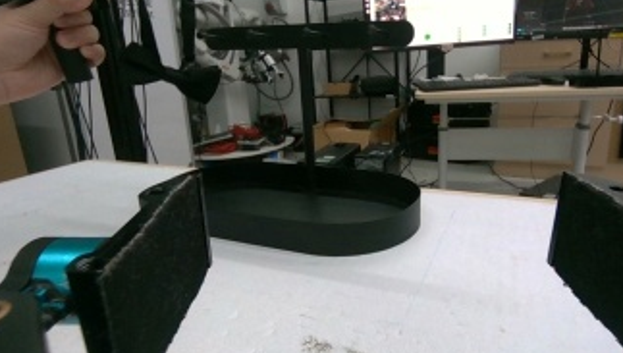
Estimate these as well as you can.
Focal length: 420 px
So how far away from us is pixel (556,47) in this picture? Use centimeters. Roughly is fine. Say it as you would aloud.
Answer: Two hundred seventeen centimetres.
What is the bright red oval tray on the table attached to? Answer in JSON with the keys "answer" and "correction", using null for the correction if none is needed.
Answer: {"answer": "an upright post with a bar across the top", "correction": "the oval tray is black, not red"}
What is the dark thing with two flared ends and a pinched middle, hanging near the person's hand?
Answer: A black bow tie
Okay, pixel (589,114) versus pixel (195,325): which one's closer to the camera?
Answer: Pixel (195,325).
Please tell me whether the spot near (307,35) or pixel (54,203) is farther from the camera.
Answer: Pixel (54,203).
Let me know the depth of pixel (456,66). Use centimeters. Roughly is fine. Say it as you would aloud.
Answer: Three hundred one centimetres.
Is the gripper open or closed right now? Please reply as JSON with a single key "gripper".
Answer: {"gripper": "open"}
